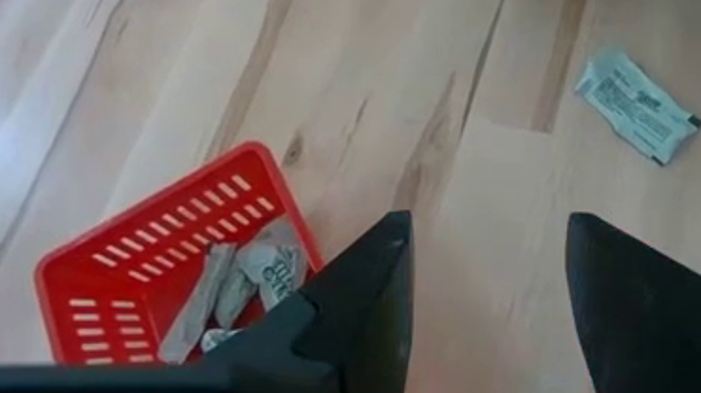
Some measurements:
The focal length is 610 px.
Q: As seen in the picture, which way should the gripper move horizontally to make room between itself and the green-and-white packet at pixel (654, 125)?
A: left
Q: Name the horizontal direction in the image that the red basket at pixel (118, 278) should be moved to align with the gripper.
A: right
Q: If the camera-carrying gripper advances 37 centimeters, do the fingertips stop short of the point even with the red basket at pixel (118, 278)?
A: No.
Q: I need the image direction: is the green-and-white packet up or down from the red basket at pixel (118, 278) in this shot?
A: up
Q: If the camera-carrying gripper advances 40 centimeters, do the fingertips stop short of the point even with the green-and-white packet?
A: No.
